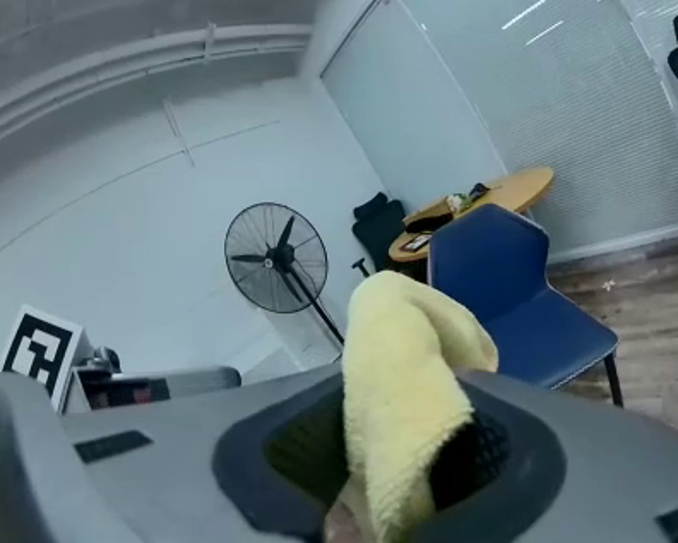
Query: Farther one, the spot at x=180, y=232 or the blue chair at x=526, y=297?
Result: The spot at x=180, y=232
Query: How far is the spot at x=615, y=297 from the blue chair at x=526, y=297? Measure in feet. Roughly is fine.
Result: 2 feet
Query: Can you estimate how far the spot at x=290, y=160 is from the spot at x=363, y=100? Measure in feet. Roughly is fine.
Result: 3 feet
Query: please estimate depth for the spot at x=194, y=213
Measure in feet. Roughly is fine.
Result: 6 feet
